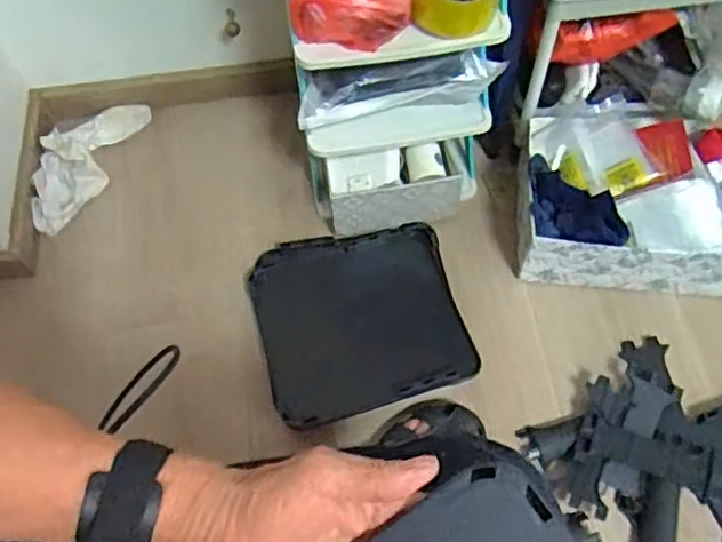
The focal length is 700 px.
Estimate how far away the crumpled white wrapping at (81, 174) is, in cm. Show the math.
Edge pixels: (134, 104), (45, 236)
True size ≈ 24.0 cm
Size in pixels = √((134 − 45)² + (236 − 104)²) = 159 px
Distance from the camera = focal length × true size / size in pixels = 700 × 24.0 / 159 = 105.7 cm
